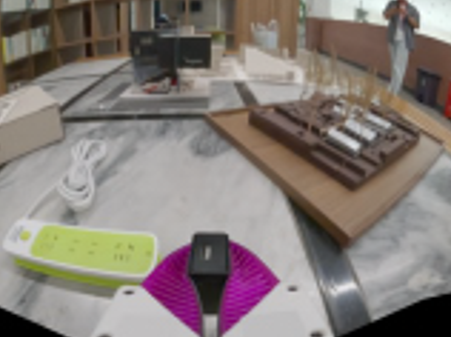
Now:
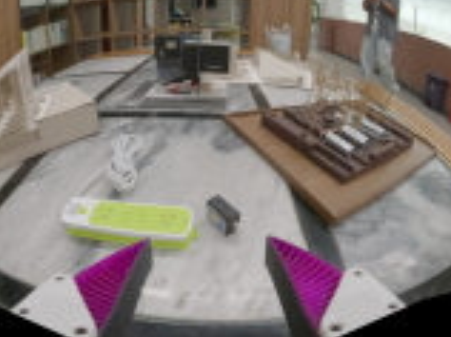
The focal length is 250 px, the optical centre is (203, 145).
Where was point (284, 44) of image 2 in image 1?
[271, 40]
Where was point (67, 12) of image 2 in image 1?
[49, 18]
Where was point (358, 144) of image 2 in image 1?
[365, 141]
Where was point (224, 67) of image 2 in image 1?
[205, 61]
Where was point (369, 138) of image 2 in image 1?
[376, 134]
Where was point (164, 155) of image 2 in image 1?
[132, 164]
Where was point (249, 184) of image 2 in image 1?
[237, 197]
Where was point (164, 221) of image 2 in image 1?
[119, 254]
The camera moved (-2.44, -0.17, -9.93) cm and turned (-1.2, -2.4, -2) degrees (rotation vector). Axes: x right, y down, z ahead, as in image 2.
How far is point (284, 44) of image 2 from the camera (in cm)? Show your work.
In image 1: (271, 40)
Lens distortion: too large to triangulate
Depth by eye ≈ 159.8 cm
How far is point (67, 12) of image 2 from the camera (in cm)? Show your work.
In image 1: (49, 18)
Lens distortion: too large to triangulate
Depth by eye ≈ 251.9 cm
